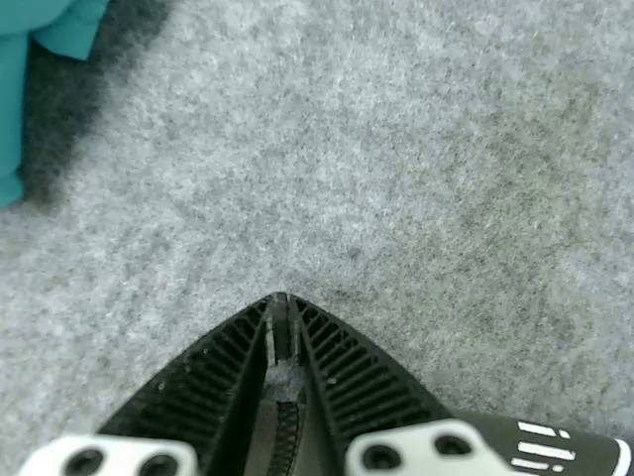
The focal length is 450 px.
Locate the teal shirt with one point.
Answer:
[9,99]

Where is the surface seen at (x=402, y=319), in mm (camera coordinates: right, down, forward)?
(30, 27, 140)

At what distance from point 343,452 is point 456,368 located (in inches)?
3.18

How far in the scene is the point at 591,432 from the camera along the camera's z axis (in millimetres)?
150

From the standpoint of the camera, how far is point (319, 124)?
5.29 inches

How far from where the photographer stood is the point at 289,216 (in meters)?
0.135

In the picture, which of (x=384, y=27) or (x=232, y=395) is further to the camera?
(x=384, y=27)

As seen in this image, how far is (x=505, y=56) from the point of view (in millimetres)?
141

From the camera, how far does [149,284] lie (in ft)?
0.430

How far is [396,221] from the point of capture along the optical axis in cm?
13.9

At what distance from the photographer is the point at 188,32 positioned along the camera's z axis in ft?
0.422

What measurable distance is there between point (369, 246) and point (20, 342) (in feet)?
0.343

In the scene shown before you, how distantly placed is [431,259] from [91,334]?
0.340 ft

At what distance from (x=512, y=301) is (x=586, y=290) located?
26mm

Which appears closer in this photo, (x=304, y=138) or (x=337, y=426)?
(x=337, y=426)

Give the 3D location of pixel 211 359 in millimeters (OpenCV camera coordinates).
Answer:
(-20, 28, 98)

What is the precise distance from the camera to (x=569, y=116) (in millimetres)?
144
